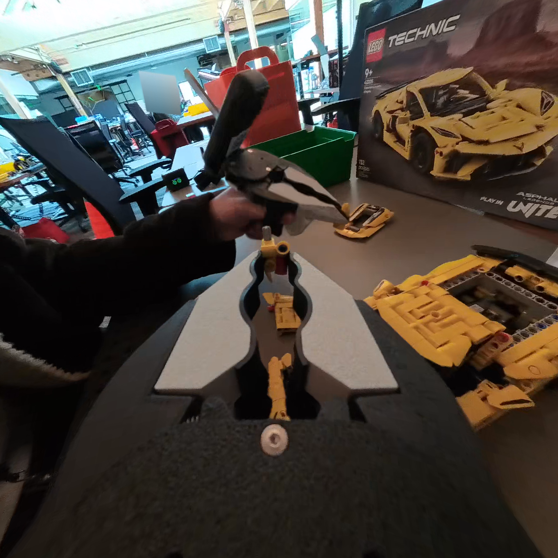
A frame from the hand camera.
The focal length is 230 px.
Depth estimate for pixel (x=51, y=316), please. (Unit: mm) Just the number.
293
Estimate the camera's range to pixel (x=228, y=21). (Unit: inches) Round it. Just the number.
189
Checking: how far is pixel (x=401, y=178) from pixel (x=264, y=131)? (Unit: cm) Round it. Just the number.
71
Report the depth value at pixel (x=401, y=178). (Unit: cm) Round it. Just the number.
48
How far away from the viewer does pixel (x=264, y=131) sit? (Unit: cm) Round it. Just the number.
97
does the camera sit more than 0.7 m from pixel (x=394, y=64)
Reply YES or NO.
NO
